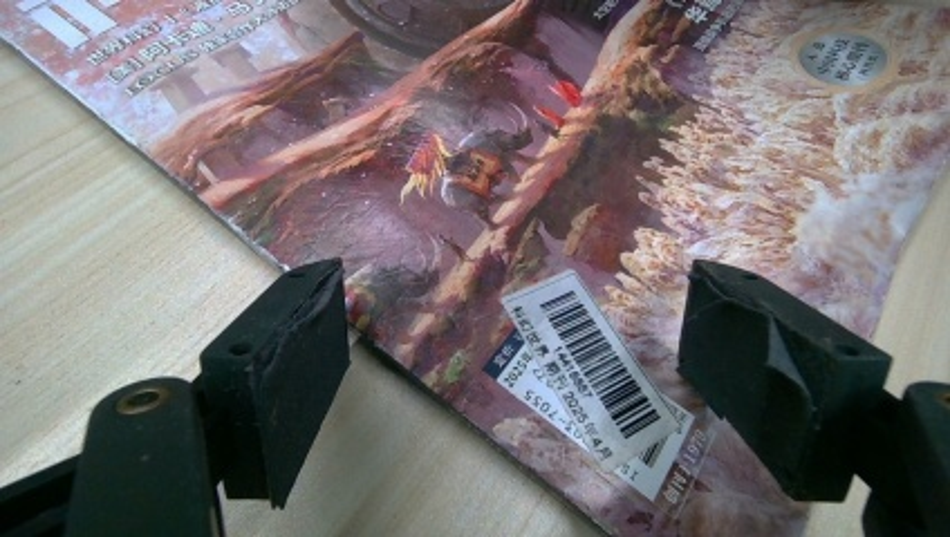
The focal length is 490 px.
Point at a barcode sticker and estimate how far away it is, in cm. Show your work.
Position in the image: (619, 410)
Endpoints: (535, 288), (644, 451)
Apparent size = sqrt((644 - 535)**2 + (451 - 288)**2) = 196 px
Actual size ~ 4.0 cm
Depth = focal length * actual size / apparent size = 490 * 4.0 / 196 = 10.0 cm
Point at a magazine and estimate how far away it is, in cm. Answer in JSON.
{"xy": [487, 146], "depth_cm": 12.9}
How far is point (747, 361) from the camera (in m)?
0.077
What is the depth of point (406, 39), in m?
0.147
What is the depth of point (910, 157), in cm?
14.2
